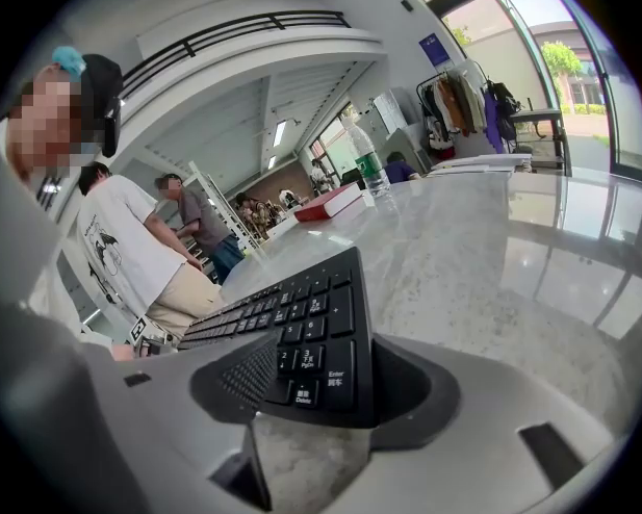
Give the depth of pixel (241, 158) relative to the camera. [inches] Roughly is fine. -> 145
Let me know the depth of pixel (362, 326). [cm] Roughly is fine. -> 10
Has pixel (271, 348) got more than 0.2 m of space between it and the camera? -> no
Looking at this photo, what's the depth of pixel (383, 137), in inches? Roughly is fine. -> 93
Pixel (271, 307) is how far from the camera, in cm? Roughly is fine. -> 15
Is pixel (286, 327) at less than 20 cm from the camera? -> yes
